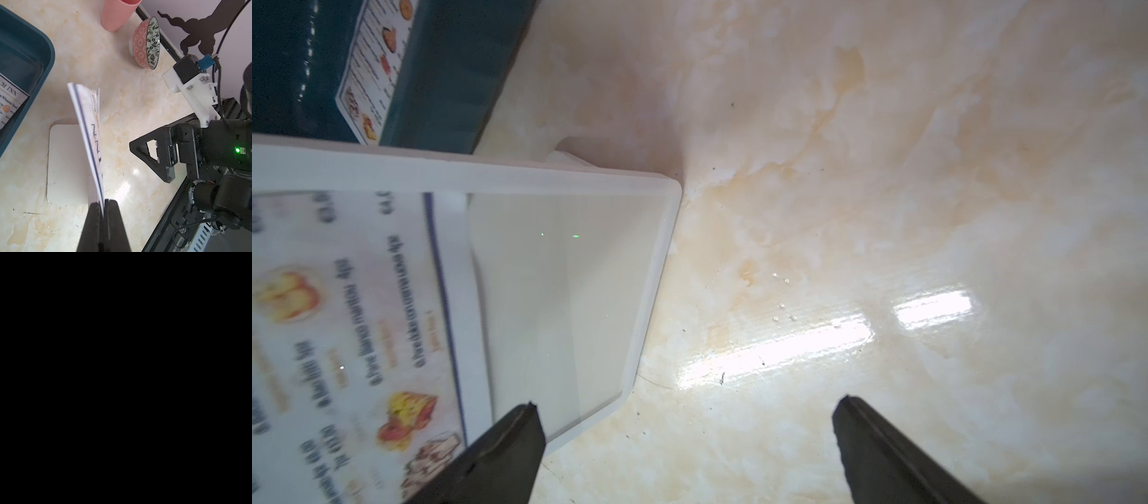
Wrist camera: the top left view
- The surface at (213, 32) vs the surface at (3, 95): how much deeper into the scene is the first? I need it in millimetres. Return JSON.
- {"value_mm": 196}
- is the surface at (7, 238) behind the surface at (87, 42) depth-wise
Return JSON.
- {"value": false}
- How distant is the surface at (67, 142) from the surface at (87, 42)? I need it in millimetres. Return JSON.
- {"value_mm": 238}
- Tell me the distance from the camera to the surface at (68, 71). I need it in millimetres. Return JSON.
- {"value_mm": 390}
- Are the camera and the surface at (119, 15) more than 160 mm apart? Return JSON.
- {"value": true}
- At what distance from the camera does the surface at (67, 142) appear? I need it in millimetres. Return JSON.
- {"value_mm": 363}
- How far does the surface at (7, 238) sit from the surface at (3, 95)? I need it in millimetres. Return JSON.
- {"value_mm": 247}
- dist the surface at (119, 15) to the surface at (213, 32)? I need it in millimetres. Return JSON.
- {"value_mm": 280}
